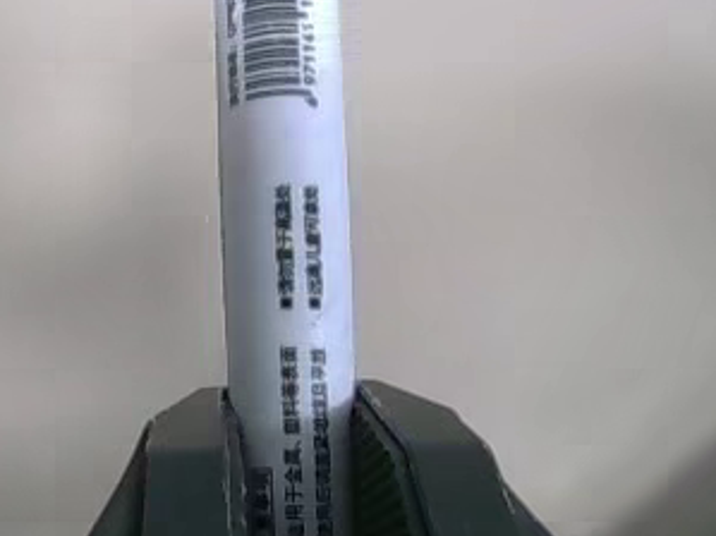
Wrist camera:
In this image, the depth of the point at [386, 391] is roughly 9.3 centimetres.
Of the point at [250, 501] and the point at [645, 522], the more distant from the viewpoint is the point at [645, 522].
The camera sees the point at [326, 254] at a depth of 9.4 centimetres.
Out of the point at [238, 278] and the point at [683, 460], the one further from the camera is the point at [683, 460].
From where the picture was taken, the point at [451, 479] is about 7.5 centimetres away.
